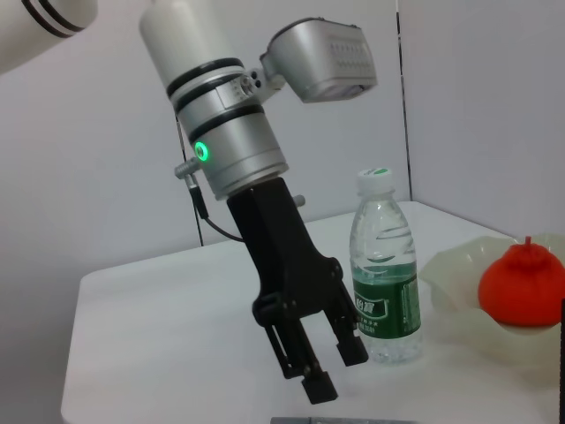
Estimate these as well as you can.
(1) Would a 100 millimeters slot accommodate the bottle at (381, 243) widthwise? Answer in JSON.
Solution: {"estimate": true}
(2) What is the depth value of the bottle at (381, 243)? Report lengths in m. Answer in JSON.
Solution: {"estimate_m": 0.467}
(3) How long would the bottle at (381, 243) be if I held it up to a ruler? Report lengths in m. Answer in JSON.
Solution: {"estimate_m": 0.179}
